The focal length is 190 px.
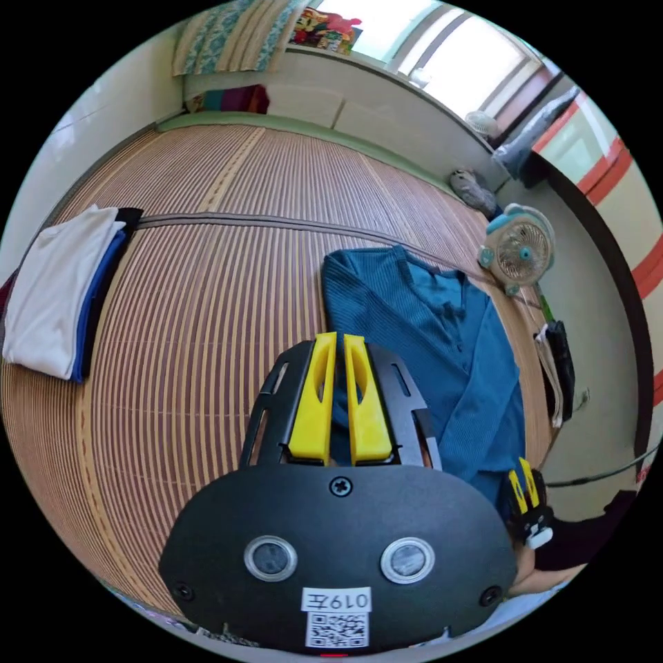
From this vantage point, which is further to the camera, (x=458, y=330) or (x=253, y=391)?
(x=458, y=330)

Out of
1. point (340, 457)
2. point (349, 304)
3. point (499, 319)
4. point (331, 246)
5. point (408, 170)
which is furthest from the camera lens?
point (408, 170)

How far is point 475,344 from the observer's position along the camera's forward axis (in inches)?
14.83

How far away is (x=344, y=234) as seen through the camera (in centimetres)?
36.0

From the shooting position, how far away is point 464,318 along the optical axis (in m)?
0.397

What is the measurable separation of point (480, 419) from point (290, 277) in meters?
0.452

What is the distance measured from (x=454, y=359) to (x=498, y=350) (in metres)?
0.226

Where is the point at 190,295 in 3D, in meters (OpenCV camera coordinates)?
(-0.198, -0.056, 0.217)

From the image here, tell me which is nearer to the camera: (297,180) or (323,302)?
(323,302)

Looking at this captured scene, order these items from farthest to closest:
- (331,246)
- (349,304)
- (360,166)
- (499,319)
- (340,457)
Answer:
(360,166)
(499,319)
(331,246)
(349,304)
(340,457)

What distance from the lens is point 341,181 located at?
1.504 feet

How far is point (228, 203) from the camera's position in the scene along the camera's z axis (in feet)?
0.973

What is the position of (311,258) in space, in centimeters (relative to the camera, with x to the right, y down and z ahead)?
(-3.9, -13.1, 30.7)

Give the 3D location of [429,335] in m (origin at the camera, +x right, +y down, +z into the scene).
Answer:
(0.169, -0.002, 0.323)

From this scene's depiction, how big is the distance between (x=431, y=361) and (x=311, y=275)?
244 mm

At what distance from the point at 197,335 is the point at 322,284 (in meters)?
0.191

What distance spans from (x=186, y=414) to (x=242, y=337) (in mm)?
116

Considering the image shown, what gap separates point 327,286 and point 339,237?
14.5cm

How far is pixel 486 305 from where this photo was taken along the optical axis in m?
0.466

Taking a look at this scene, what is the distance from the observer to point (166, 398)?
16.6cm

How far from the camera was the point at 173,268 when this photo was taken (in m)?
0.219

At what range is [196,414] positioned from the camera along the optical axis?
0.175 metres

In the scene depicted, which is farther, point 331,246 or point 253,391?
point 331,246
